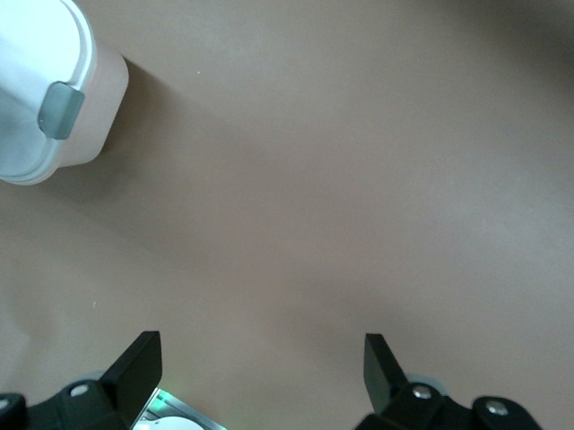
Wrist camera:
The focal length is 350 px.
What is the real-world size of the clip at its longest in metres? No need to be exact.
0.07 metres
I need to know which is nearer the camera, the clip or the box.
the clip
